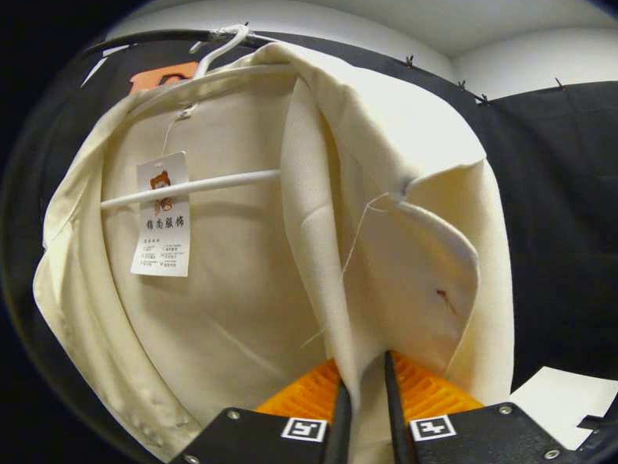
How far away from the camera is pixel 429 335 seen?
0.327 feet

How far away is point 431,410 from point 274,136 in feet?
0.618

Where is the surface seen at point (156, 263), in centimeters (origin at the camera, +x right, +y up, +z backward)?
(-11.6, -2.4, -15.9)

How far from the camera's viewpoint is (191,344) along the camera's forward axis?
16.7 cm

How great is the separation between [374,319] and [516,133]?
5.070 ft

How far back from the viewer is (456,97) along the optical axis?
102.9 cm

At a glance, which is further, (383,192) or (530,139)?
(530,139)

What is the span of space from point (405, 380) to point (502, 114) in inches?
66.55

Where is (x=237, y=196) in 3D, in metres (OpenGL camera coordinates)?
(-0.048, 0.026, -0.159)

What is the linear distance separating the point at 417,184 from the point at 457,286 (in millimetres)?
50

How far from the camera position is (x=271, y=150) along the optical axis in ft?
0.503

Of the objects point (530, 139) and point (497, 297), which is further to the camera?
point (530, 139)

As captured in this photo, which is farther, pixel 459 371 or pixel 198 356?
pixel 198 356

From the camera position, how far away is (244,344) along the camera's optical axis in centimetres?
16.6

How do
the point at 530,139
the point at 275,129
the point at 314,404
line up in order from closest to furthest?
the point at 314,404 → the point at 275,129 → the point at 530,139

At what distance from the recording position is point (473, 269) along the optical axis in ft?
0.257

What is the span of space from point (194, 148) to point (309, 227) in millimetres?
118

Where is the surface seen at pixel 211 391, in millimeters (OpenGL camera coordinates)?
(-95, -151, -162)

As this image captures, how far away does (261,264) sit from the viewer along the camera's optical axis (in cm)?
16.1

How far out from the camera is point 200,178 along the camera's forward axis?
0.157 m

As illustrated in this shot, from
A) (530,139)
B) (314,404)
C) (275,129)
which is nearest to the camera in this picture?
(314,404)

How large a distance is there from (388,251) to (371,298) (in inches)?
1.26

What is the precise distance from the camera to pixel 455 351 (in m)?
0.089
